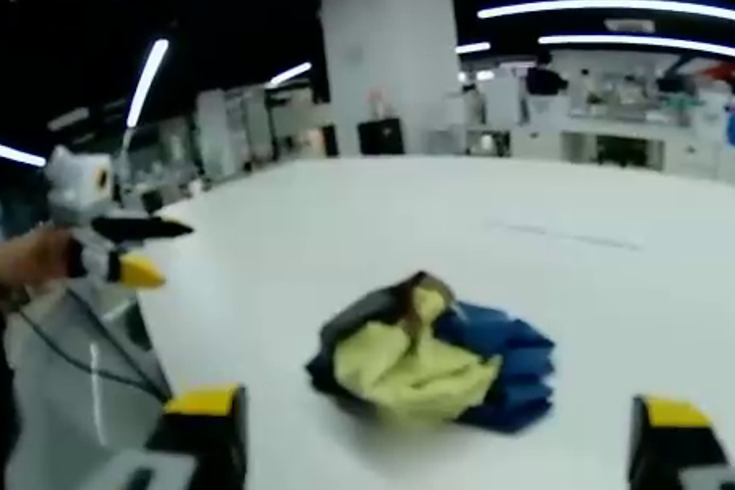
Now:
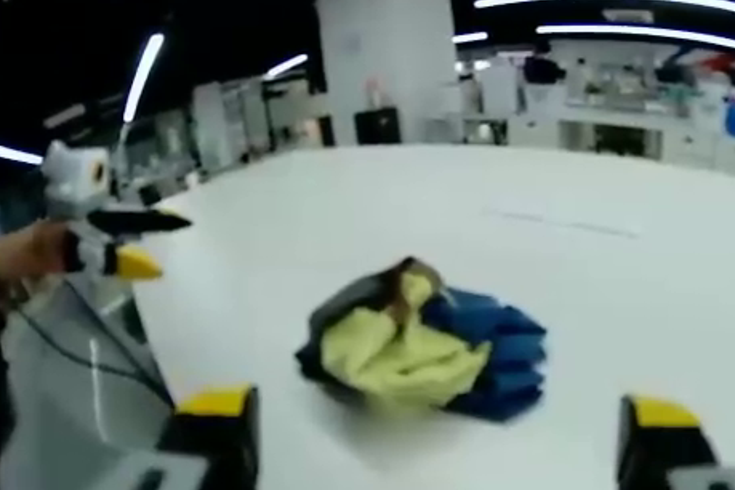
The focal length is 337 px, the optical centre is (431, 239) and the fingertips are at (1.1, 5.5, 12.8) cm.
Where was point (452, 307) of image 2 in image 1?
[463, 321]
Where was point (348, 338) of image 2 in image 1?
[361, 352]
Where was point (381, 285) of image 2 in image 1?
[394, 300]
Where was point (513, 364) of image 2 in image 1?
[522, 377]
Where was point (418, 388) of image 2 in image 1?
[431, 401]
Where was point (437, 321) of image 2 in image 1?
[449, 334]
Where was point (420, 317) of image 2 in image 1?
[432, 331]
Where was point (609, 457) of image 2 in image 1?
[620, 458]
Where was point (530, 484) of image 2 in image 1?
out of view
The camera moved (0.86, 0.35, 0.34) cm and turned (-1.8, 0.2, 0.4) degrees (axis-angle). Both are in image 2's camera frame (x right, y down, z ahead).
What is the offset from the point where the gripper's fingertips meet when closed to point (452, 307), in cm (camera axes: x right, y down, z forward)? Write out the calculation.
In image 1: (463, 321)
Lens distortion: small
Corrected for the turn = (463, 321) rotated by (1.8, -0.2, -0.4) degrees = (462, 310)
Parallax in x = 462 - 452 = 10 px
Pixels from centre = 462 - 431 = 31 px
Depth = (focal length * move right - pixels from centre * move ahead) / parallax = (337 * 0.86 - 31 * 0.34) / 10 = (289.82 - 10.54) / 10 = 279.28 / 10 = 27.9 cm
Right of the camera: about 1.8 cm
Down from the camera: about 5.8 cm
Offset = (right, down, depth) - fingertips = (1.8, 5.8, 27.9) - (1.1, 5.5, 12.8) = (0.7, 0.3, 15.1) cm
Between the fingers? no
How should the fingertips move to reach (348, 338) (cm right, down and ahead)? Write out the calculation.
In image 1: (361, 352)
Lens distortion: small
Corrected for the turn = (361, 352) rotated by (1.8, -0.2, -0.4) degrees = (361, 341)
Parallax in x = 361 - 348 = 13 px
Pixels from centre = 361 - 431 = -70 px
Depth = (focal length * move right - pixels from centre * move ahead) / parallax = (337 * 0.86 - (-70) * 0.34) / 13 = (289.82 - (-23.8)) / 13 = 313.62 / 13 = 24.1 cm
Right of the camera: about -6.3 cm
Down from the camera: about 7.5 cm
Offset = (right, down, depth) - fingertips = (-6.3, 7.5, 24.1) - (1.1, 5.5, 12.8) = (-7.4, 2.0, 11.3) cm
Between the fingers? no
